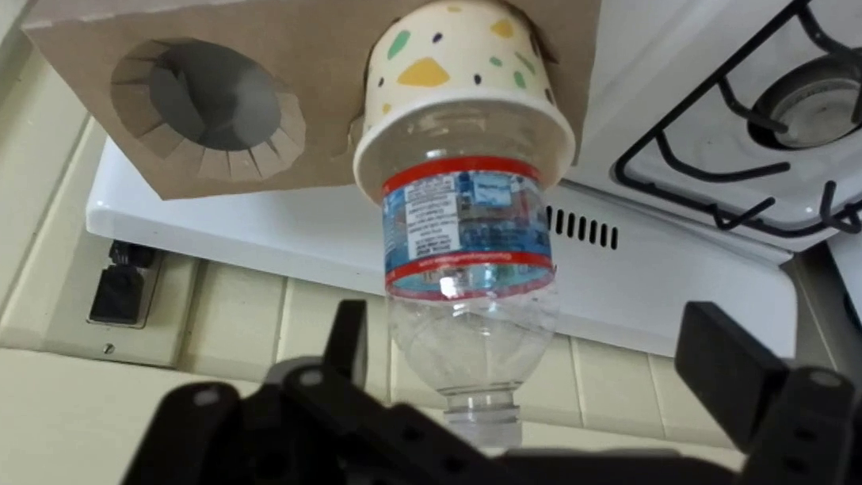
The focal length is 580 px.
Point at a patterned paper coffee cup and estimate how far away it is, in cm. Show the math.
Pixel: (455, 54)
Endpoints: (365, 99), (549, 84)
Apparent size = √((549 − 365)² + (99 − 84)²) = 185 px
Actual size ≈ 6.7 cm
Distance = focal length × actual size ÷ apparent size = 580 × 6.7 ÷ 185 = 21.0 cm
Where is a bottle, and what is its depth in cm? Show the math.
Pixel: (472, 299)
Endpoints: (386, 275), (553, 272)
Apparent size = √((553 − 386)² + (275 − 272)²) = 167 px
Actual size ≈ 5.9 cm
Distance = focal length × actual size ÷ apparent size = 580 × 5.9 ÷ 167 = 20.5 cm
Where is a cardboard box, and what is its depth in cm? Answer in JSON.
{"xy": [138, 32], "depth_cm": 22.0}
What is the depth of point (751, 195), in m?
0.489
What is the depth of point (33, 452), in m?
0.312
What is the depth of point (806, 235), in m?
0.539
